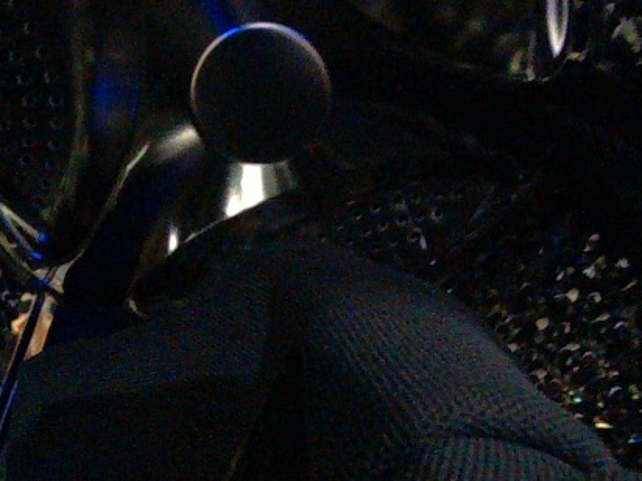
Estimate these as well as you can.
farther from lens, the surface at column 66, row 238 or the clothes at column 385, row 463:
surface at column 66, row 238
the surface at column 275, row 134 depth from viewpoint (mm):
526
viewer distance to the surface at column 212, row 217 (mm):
535
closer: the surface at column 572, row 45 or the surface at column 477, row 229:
surface at column 572, row 45
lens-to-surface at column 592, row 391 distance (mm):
408
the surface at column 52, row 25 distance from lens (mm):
450
